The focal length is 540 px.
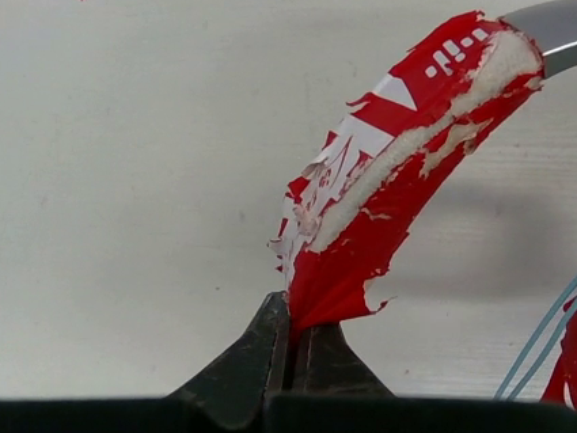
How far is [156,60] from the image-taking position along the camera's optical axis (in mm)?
387

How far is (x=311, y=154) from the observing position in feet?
1.173

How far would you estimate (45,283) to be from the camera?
40.5 centimetres

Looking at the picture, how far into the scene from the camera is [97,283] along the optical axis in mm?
394

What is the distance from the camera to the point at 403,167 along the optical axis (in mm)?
98

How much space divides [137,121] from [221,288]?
0.133m

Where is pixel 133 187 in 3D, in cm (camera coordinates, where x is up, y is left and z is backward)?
(2.0, 11.0, -38.9)

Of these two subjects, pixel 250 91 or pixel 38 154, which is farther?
pixel 38 154

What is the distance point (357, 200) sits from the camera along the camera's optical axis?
0.102 m

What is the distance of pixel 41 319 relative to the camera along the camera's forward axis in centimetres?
40.5

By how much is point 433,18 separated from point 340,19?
2.38 inches

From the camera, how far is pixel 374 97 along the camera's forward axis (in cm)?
10.8

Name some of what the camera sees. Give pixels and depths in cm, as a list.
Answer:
- headband (421, 144): 9.6 cm

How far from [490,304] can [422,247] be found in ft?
0.182

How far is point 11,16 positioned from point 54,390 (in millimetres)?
281

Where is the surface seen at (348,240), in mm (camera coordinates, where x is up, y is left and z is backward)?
(-5, -12, -107)

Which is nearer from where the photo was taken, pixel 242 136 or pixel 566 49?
pixel 566 49

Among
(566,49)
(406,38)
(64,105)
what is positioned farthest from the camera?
(64,105)
